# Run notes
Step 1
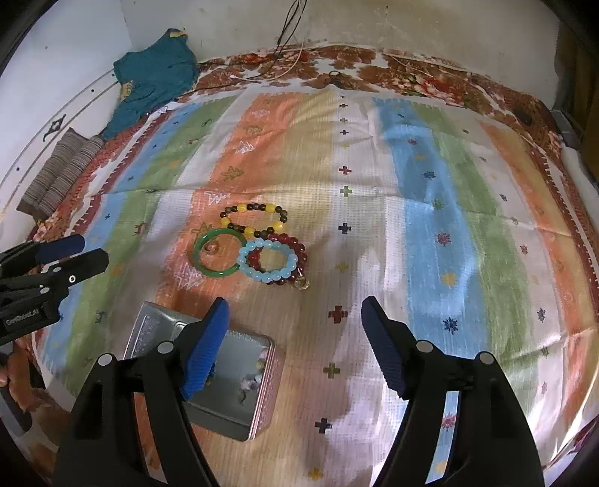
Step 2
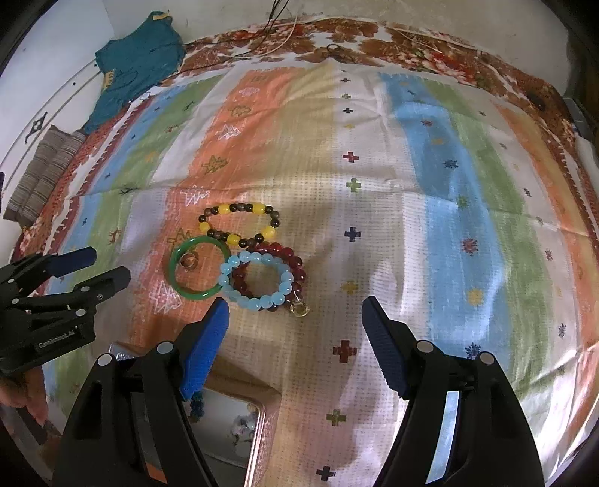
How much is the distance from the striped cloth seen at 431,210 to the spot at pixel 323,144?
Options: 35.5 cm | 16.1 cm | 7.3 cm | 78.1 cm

16.1 cm

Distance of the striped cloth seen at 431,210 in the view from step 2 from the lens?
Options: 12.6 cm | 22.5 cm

22.5 cm

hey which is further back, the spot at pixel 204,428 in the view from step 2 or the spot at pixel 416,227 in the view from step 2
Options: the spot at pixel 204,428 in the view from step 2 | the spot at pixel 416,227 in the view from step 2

the spot at pixel 416,227 in the view from step 2

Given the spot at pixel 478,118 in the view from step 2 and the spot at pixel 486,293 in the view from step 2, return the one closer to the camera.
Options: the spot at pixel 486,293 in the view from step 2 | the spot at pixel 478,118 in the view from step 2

the spot at pixel 486,293 in the view from step 2

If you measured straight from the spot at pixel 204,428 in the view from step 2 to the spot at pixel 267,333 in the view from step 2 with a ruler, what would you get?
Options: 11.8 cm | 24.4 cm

11.8 cm

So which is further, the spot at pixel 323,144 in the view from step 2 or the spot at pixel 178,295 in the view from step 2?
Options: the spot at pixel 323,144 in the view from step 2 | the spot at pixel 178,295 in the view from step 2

the spot at pixel 323,144 in the view from step 2

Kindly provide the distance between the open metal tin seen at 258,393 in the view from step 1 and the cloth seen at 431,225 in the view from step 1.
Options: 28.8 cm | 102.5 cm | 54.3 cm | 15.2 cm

28.8 cm

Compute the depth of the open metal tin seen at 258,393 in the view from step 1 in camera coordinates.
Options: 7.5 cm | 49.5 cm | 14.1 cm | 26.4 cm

14.1 cm

